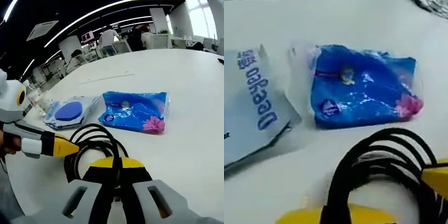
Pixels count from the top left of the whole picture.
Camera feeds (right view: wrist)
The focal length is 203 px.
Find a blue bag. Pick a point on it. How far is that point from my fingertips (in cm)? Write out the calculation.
Where the fingertips would meet: pixel (324, 198), depth ≈ 12.4 cm
Blue bag: pixel (364, 87), depth ≈ 20.2 cm
Forward = object depth - fingertip depth = 20.2 - 12.4 = 7.8 cm
Right of the fingertips ≈ 3.9 cm
Down from the fingertips ≈ -8.4 cm
Distance = sqrt(forward^2 + right^2 + down^2) = sqrt(7.8^2 + 3.9^2 + (-8.4)^2) = 12.1 cm
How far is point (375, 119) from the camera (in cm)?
19.0
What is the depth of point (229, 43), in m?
0.188
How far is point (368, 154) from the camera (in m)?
0.165
